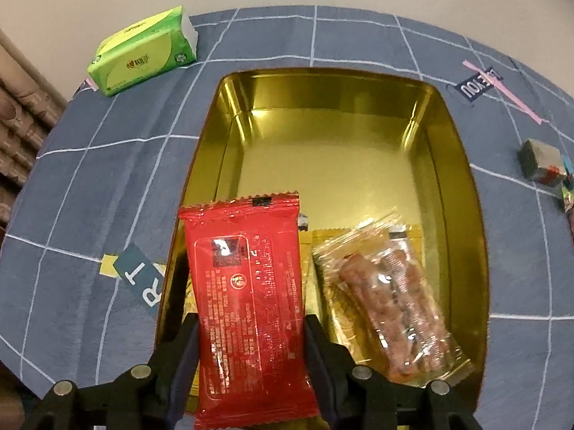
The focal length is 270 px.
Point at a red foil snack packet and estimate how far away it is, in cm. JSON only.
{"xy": [244, 359], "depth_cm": 10.5}
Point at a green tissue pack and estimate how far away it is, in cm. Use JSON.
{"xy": [161, 42], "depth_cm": 23.8}
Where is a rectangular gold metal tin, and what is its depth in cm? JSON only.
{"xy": [365, 144], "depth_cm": 19.5}
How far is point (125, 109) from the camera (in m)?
0.28
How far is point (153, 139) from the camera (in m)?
0.24
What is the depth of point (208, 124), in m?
0.17
